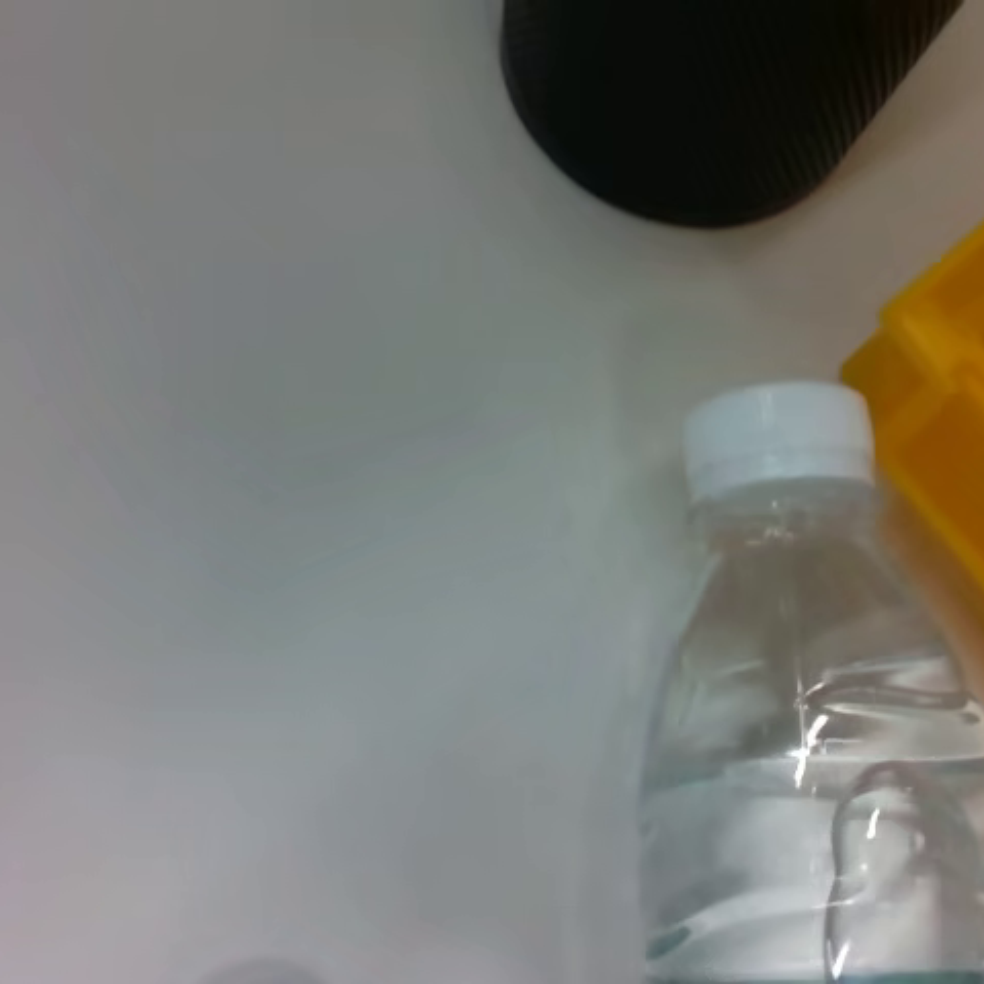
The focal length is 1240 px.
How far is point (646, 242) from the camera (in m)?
0.252
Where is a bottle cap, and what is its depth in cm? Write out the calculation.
Pixel: (755, 435)
Edge pixels: (686, 449), (869, 428)
Size in the image = √((869 - 686)² + (449 - 428)²) = 184 px
Actual size ≈ 3.0 cm
Depth = focal length × actual size / size in the image = 1240 × 3.0 / 184 = 20.2 cm
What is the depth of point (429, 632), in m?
0.223
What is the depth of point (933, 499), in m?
0.213
